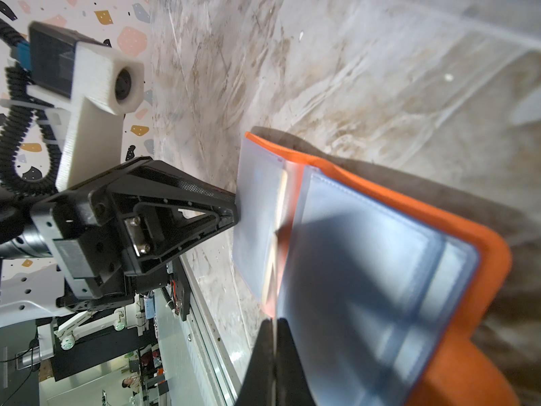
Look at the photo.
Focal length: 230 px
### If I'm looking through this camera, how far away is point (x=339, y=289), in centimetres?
9.0 centimetres

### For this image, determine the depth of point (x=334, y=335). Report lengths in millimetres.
93 millimetres

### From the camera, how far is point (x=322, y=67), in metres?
0.105 metres

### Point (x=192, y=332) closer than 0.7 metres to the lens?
yes

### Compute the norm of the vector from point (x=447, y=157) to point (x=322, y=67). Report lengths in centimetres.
6.7 centimetres

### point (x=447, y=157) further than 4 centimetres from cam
yes

